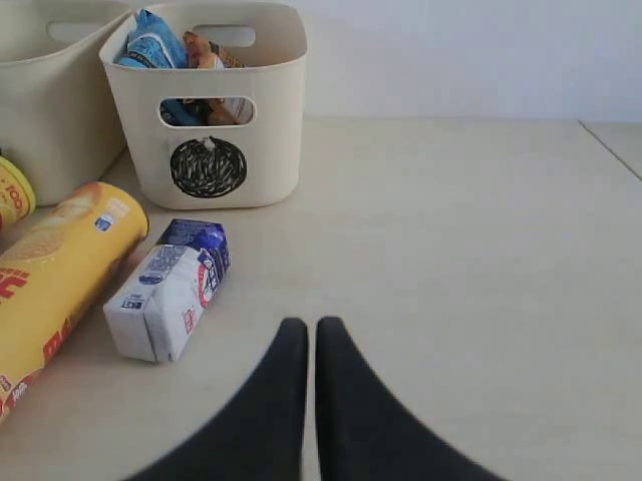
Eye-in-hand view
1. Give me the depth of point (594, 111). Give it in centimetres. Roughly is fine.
67
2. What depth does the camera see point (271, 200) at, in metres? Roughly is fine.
0.49
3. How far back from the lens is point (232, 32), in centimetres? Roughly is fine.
60
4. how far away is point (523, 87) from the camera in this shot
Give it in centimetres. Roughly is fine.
65
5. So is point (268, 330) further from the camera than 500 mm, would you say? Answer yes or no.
No.
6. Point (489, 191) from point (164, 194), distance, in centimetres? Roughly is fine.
33
